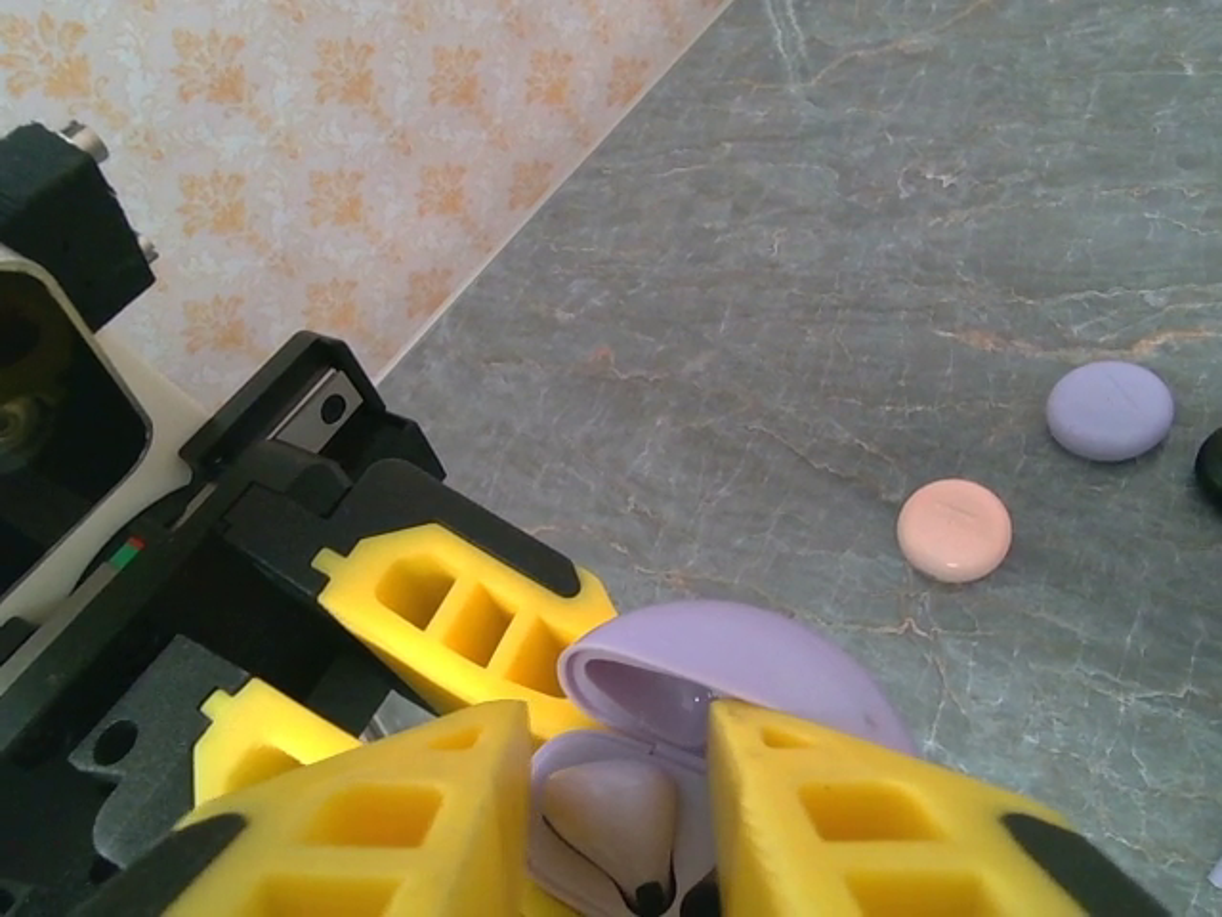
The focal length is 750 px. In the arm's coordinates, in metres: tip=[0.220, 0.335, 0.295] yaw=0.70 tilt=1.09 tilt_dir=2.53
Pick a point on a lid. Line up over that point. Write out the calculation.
Lid: pixel (764, 669)
Spot straight below the gripper: (634, 739)
Offset right in the image ≈ 0.020 m
Offset up in the image ≈ 0.005 m
Image right, in the arm's axes = (cos(yaw), sin(yaw)) = (cos(0.70), sin(0.70)) = (0.765, 0.644)
Image up, in the arm's axes = (-sin(yaw), cos(yaw)) = (-0.644, 0.765)
Move = offset right × image right + offset up × image up = 0.020 × (0.765, 0.644) + 0.005 × (-0.644, 0.765) = (0.012, 0.017) m
Target = tip + move = (0.220, 0.335) + (0.012, 0.017) = (0.232, 0.352) m
Length of the move = √(0.012² + 0.017²) = 0.021 m
Lined up to begin with (within 0.02 m)? 0.021 ≥ 0.02, so no
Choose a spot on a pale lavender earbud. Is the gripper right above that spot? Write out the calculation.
Pale lavender earbud: pixel (604, 818)
Spot straight below the gripper: (634, 739)
Offset right in the image ≈ -0.005 m
Offset up in the image ≈ -0.009 m
Image right, in the arm's axes = (cos(yaw), sin(yaw)) = (cos(0.70), sin(0.70)) = (0.765, 0.644)
Image up, in the arm's axes = (-sin(yaw), cos(yaw)) = (-0.644, 0.765)
Move = offset right × image right + offset up × image up = -0.005 × (0.765, 0.644) + (-0.009) × (-0.644, 0.765) = (0.002, -0.010) m
Target = tip + move = (0.220, 0.335) + (0.002, -0.010) = (0.222, 0.325) m
Length of the move = √(0.002² + (-0.010)²) = 0.010 m
Lined up (within 0.02 m)? 0.010 < 0.02, so yes
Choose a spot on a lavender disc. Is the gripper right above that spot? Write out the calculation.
Lavender disc: pixel (1110, 409)
Spot straight below the gripper: (634, 739)
Offset right in the image ≈ 0.124 m
Offset up in the image ≈ 0.178 m
Image right, in the arm's axes = (cos(yaw), sin(yaw)) = (cos(0.70), sin(0.70)) = (0.765, 0.644)
Image up, in the arm's axes = (-sin(yaw), cos(yaw)) = (-0.644, 0.765)
Move = offset right × image right + offset up × image up = 0.124 × (0.765, 0.644) + 0.178 × (-0.644, 0.765) = (-0.020, 0.216) m
Target = tip + move = (0.220, 0.335) + (-0.020, 0.216) = (0.200, 0.551) m
Length of the move = √((-0.020)² + 0.216²) = 0.217 m
Lined up (within 0.02 m)? 0.217 ≥ 0.02, so no
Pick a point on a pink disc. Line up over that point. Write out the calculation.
Pink disc: pixel (953, 530)
Spot straight below the gripper: (634, 739)
Offset right in the image ≈ 0.046 m
Offset up in the image ≈ 0.135 m
Image right, in the arm's axes = (cos(yaw), sin(yaw)) = (cos(0.70), sin(0.70)) = (0.765, 0.644)
Image up, in the arm's axes = (-sin(yaw), cos(yaw)) = (-0.644, 0.765)
Move = offset right × image right + offset up × image up = 0.046 × (0.765, 0.644) + 0.135 × (-0.644, 0.765) = (-0.052, 0.133) m
Target = tip + move = (0.220, 0.335) + (-0.052, 0.133) = (0.168, 0.468) m
Length of the move = √((-0.052)² + 0.133²) = 0.143 m
Lined up to begin with (within 0.02 m)? 0.143 ≥ 0.02, so no
